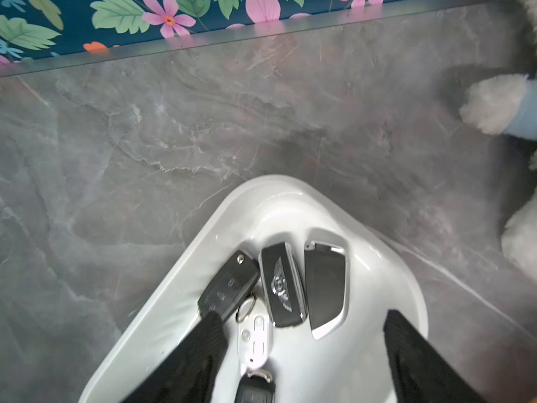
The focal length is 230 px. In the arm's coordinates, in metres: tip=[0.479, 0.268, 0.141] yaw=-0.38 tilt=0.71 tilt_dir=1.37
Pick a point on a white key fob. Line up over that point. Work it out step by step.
White key fob: at (256, 337)
Spot straight below the gripper: (313, 287)
Offset right in the image ≈ -0.052 m
Offset up in the image ≈ -0.041 m
Image right, in the arm's axes = (cos(yaw), sin(yaw)) = (cos(-0.38), sin(-0.38)) = (0.929, -0.371)
Image up, in the arm's axes = (-sin(yaw), cos(yaw)) = (0.371, 0.929)
Move = offset right · image right + offset up · image up = -0.052 · (0.929, -0.371) + (-0.041) · (0.371, 0.929) = (-0.064, -0.019) m
Goal = tip + move = (0.479, 0.268) + (-0.064, -0.019) = (0.415, 0.249) m
Distance to move = √((-0.064)² + (-0.019)²) = 0.067 m
Lined up already (within 0.02 m)? 0.067 ≥ 0.02, so no
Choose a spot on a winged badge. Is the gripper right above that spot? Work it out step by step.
Winged badge: at (281, 284)
Spot straight below the gripper: (313, 287)
Offset right in the image ≈ -0.027 m
Offset up in the image ≈ 0.002 m
Image right, in the arm's axes = (cos(yaw), sin(yaw)) = (cos(-0.38), sin(-0.38)) = (0.929, -0.371)
Image up, in the arm's axes = (-sin(yaw), cos(yaw)) = (0.371, 0.929)
Move = offset right · image right + offset up · image up = -0.027 · (0.929, -0.371) + 0.002 · (0.371, 0.929) = (-0.024, 0.012) m
Goal = tip + move = (0.479, 0.268) + (-0.024, 0.012) = (0.455, 0.280) m
Distance to move = √((-0.024)² + 0.012²) = 0.027 m
Lined up (within 0.02 m)? 0.027 ≥ 0.02, so no
